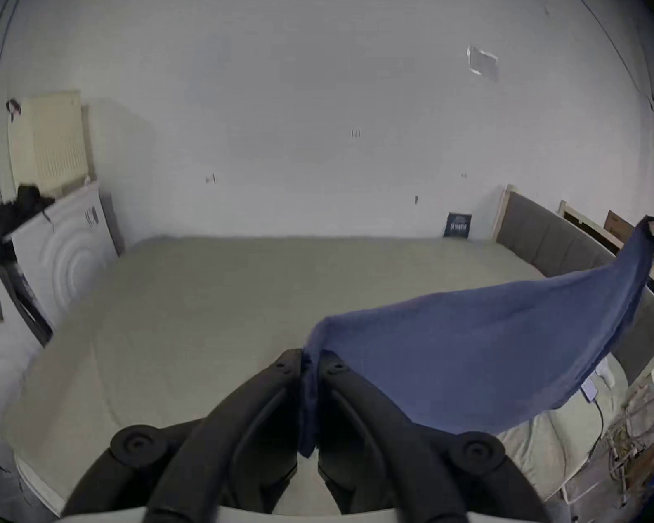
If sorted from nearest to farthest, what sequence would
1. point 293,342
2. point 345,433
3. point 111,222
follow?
point 345,433
point 293,342
point 111,222

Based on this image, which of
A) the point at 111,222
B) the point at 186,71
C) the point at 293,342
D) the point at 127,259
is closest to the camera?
the point at 293,342

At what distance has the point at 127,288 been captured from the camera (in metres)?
0.630

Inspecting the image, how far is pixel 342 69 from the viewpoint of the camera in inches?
29.15

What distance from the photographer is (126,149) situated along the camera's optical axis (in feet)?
2.485

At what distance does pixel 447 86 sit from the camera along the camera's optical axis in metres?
0.796

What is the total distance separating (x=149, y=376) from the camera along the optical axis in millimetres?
398

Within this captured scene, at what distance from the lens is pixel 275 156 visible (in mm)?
909

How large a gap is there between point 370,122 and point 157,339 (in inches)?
43.20

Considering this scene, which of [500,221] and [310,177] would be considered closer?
[310,177]

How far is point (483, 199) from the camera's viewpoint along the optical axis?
112.3 cm

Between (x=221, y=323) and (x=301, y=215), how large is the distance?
2.106 feet

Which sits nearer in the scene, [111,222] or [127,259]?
[127,259]

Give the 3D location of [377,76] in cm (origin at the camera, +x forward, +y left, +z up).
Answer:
(76.8, -22.7, 77.1)

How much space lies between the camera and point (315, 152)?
3.031 ft

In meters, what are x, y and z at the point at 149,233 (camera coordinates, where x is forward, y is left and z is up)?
(0.999, 0.942, 0.145)

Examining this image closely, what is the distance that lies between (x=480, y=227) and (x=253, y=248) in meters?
1.279

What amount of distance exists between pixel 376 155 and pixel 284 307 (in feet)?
2.475

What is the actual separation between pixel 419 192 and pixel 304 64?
78.9 centimetres

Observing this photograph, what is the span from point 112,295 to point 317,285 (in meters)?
0.747

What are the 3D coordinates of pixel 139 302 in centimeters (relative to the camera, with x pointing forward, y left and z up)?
(58.7, 60.4, -14.0)

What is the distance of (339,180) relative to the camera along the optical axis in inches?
39.33

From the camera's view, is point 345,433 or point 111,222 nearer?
point 345,433
